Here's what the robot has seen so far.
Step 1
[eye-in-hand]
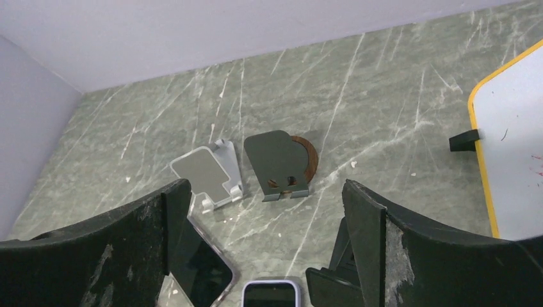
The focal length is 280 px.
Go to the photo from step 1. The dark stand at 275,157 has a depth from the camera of 367 millimetres.
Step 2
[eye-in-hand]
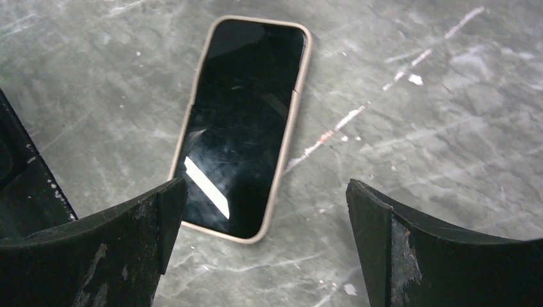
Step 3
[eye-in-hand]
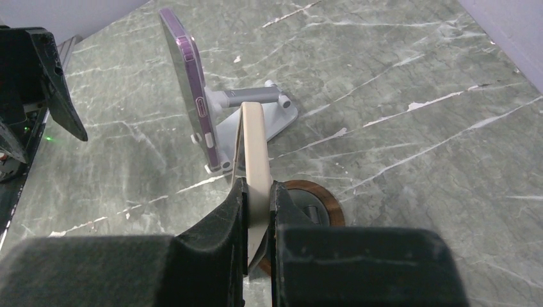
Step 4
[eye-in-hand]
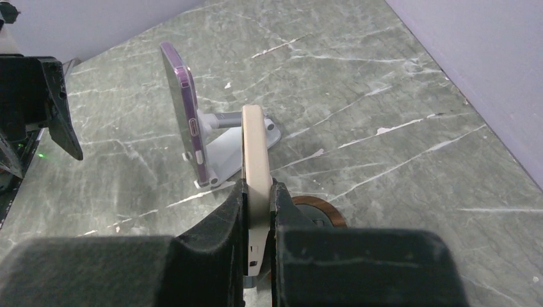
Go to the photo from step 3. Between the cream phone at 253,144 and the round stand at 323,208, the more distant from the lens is the round stand.
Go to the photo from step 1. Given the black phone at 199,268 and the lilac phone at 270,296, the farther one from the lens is the black phone.
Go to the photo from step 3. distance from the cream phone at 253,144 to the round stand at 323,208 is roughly 132 millimetres
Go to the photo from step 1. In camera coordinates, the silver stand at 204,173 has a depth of 398 millimetres.
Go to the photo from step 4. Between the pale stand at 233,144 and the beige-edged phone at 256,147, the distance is 232 millimetres.
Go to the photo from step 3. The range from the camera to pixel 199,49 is 455 millimetres.
